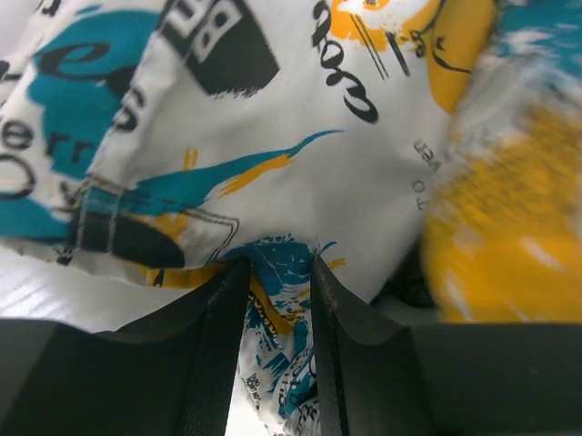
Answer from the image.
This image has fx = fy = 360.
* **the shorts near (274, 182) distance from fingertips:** 1.4 in.
